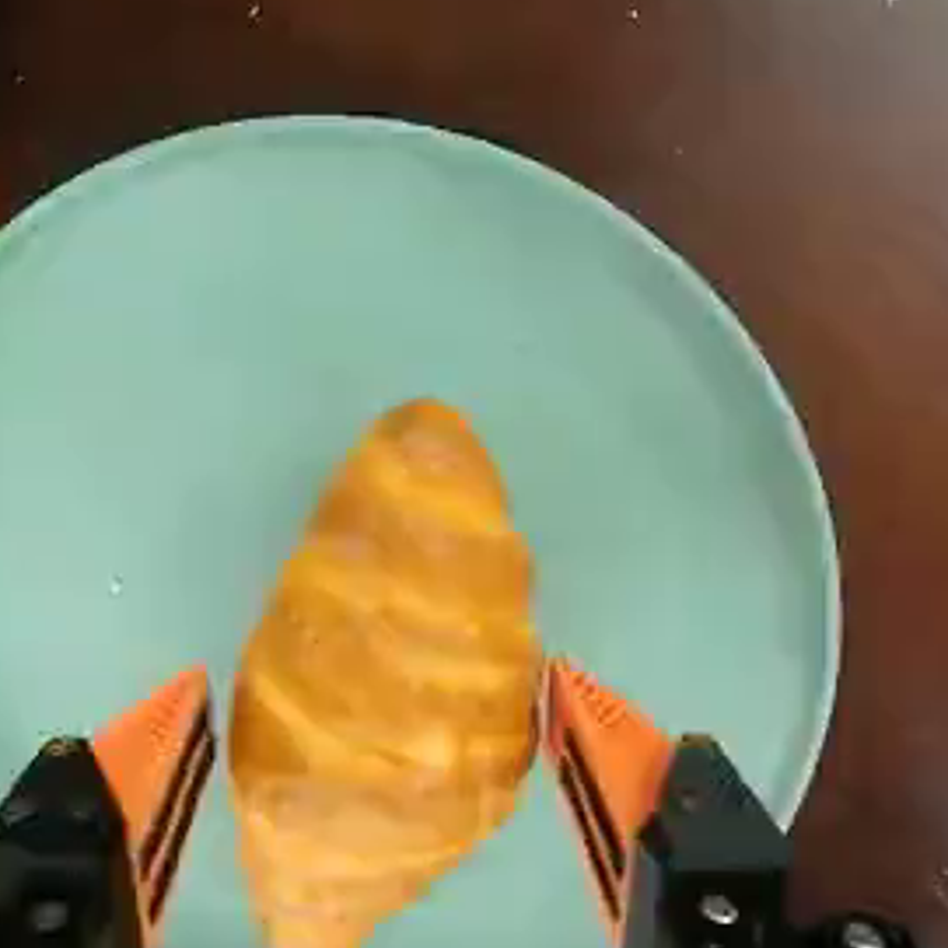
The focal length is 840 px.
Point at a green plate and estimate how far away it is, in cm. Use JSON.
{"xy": [54, 390], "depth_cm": 20.7}
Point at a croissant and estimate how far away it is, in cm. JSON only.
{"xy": [397, 634], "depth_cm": 16.2}
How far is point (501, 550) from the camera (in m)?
0.166
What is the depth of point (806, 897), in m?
0.239
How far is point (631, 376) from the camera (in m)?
0.194
